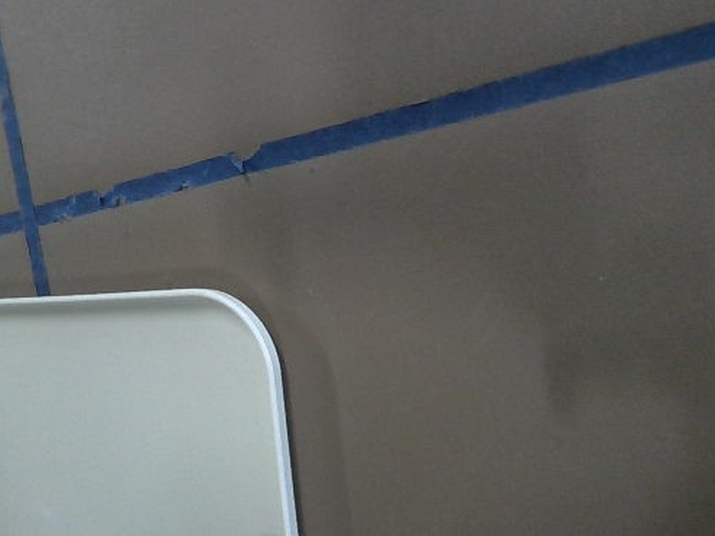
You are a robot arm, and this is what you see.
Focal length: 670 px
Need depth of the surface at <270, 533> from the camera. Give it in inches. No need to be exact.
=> Close to 11 inches.
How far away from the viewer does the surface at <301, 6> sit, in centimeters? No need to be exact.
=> 24 centimeters, roughly.
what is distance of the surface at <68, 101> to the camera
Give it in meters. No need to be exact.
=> Somewhere near 0.30 meters.
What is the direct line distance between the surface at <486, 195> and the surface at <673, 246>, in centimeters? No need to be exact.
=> I get 6 centimeters.
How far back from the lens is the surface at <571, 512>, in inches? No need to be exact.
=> The depth is 9 inches.
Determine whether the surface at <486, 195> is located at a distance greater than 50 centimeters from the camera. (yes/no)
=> no
